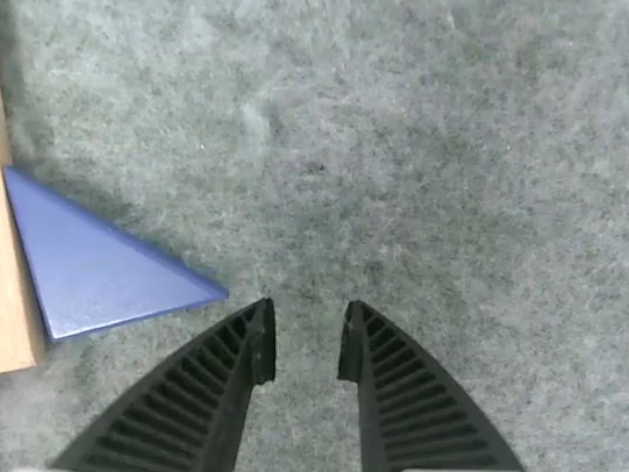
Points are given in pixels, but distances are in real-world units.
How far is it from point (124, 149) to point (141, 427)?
8.8 centimetres

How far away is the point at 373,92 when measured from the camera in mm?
155

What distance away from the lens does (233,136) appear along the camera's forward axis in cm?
15.1

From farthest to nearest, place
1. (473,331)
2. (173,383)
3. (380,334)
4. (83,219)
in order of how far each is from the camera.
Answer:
(473,331), (83,219), (380,334), (173,383)

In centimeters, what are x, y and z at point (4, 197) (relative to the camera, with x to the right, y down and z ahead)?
(-8.1, -1.0, 13.5)

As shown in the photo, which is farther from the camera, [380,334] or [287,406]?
[287,406]

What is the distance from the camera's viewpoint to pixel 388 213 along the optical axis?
156 millimetres

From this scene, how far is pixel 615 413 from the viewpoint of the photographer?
0.17 meters

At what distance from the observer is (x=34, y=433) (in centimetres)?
14.6

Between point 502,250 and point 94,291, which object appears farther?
point 502,250

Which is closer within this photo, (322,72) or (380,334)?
(380,334)

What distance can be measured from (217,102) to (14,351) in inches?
3.39

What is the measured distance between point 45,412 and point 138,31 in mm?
110

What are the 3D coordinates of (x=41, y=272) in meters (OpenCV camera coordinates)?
(-0.072, 0.010, 0.137)

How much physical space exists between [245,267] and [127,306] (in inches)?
1.33

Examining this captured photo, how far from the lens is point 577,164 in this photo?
16.4cm

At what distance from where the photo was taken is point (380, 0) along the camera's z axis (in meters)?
0.15

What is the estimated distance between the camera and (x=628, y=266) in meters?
0.17

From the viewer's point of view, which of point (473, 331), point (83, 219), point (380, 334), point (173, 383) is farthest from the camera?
point (473, 331)

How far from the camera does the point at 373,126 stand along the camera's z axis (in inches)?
6.12

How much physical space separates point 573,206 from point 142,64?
0.442 ft

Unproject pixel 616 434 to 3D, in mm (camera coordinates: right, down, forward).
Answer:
(93, 61, 167)

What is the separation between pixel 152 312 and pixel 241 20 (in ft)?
0.28
